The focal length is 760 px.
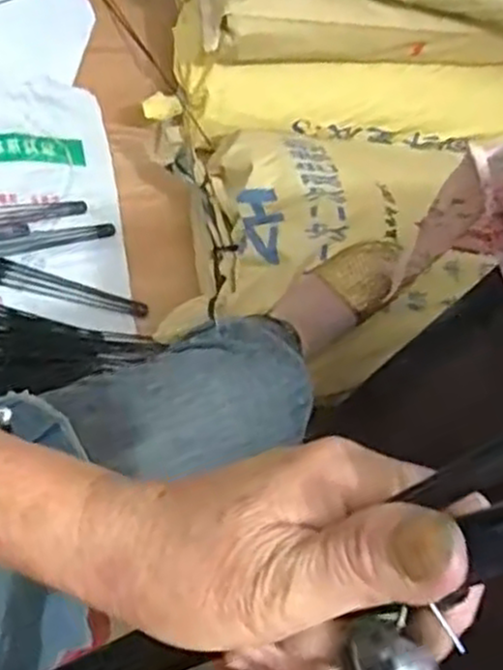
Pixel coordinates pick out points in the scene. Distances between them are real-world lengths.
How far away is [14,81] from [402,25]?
0.65 metres

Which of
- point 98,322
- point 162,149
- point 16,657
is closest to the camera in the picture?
point 16,657

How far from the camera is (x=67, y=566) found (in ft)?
0.74

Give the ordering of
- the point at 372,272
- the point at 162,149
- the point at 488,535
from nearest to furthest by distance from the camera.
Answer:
the point at 488,535 → the point at 372,272 → the point at 162,149

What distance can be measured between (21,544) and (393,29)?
1098 millimetres

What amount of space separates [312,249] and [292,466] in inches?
30.95

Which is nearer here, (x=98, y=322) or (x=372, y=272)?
(x=372, y=272)

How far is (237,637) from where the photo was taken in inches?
8.12

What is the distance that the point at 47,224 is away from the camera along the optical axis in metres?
1.20

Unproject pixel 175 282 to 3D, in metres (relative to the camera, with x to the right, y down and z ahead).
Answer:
(-0.123, -0.084, 1.207)

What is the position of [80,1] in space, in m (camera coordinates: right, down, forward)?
(-0.329, -0.640, 1.428)

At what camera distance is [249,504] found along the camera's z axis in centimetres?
21.2

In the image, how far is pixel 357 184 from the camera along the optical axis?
105.9cm

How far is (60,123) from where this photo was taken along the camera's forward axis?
1292mm

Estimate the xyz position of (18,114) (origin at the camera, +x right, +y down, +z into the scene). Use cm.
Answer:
(-40.2, -38.1, 128.0)

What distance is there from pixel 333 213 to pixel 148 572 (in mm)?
839

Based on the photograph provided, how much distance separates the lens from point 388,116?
4.276 ft

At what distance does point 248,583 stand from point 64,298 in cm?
101.9

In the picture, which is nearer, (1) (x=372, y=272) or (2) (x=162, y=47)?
(1) (x=372, y=272)

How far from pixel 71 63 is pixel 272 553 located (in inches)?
52.12

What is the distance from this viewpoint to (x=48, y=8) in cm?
140.1

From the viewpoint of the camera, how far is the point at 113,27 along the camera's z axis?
1.43 meters

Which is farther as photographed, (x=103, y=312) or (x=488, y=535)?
(x=103, y=312)
